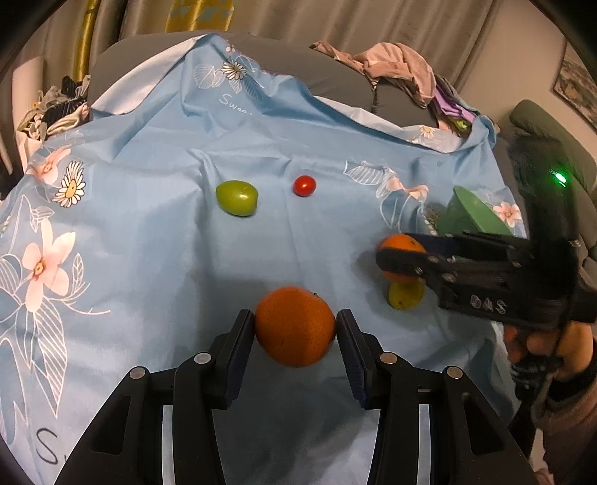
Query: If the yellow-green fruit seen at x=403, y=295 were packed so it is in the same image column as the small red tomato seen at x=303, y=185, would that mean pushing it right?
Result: No
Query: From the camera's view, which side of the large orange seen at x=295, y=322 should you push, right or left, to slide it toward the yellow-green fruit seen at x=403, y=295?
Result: Left
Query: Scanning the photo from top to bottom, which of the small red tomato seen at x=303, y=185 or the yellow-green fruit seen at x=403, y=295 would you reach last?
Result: The yellow-green fruit
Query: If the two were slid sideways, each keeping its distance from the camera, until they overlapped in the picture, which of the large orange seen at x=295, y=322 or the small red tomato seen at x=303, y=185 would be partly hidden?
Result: The small red tomato
